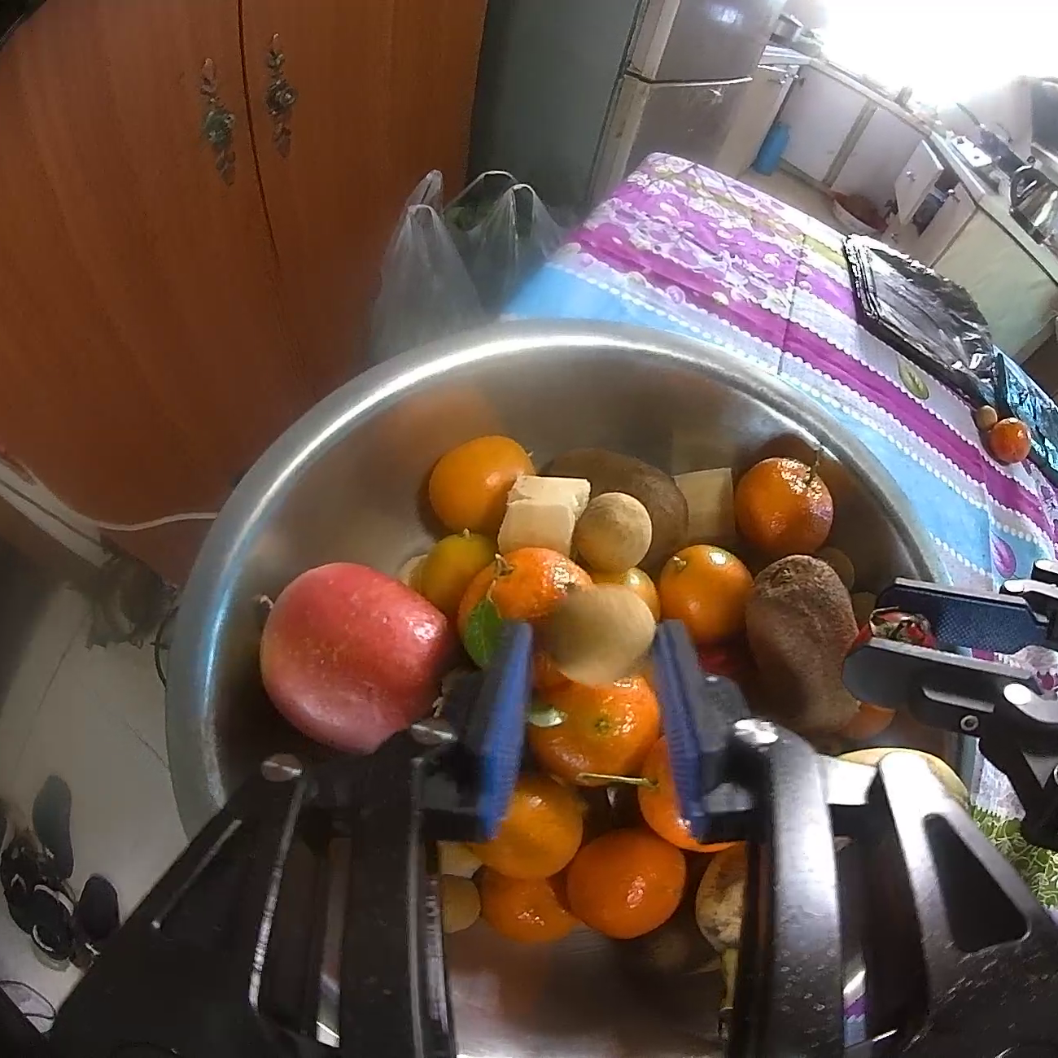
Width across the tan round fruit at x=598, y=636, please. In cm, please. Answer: approximately 2.5cm
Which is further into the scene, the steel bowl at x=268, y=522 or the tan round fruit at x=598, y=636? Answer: the steel bowl
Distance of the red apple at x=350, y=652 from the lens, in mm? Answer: approximately 119mm
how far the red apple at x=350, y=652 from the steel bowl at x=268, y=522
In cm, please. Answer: approximately 5.5cm
